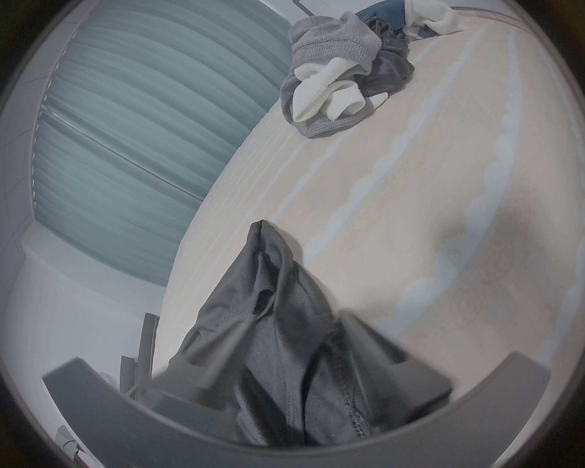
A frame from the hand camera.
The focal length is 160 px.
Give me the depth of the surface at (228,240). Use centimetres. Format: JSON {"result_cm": 27.4}
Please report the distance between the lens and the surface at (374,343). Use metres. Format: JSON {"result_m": 0.070}
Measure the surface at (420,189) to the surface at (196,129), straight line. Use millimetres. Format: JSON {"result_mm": 1492}
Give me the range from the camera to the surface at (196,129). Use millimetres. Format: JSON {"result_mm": 1003}
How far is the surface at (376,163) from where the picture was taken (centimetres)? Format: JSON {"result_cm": 11.3}
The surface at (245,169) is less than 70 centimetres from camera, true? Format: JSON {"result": true}
